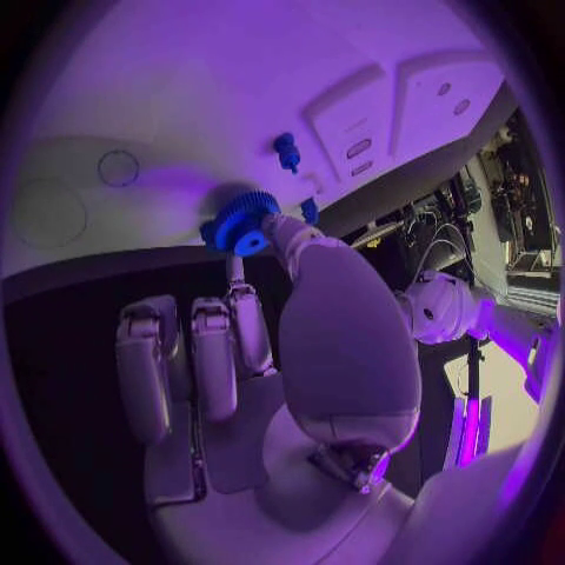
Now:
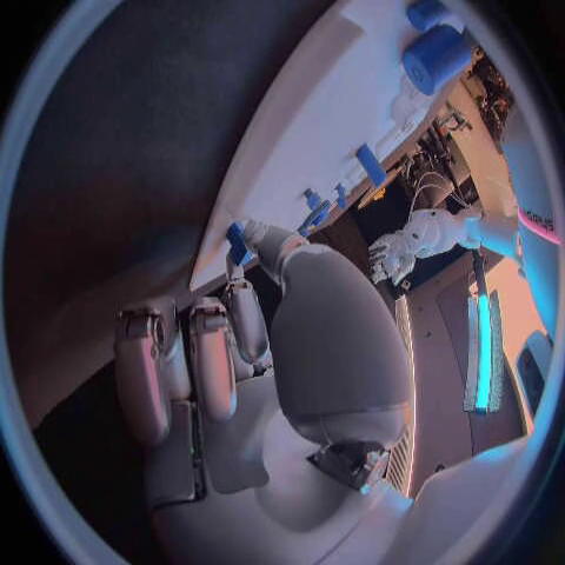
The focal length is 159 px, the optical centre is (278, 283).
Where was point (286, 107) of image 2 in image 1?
out of view
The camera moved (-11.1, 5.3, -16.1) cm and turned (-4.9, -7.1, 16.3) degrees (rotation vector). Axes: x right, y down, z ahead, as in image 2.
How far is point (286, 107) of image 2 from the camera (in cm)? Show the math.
In image 1: out of view, so can't triangulate
Depth ~ 5.4 cm
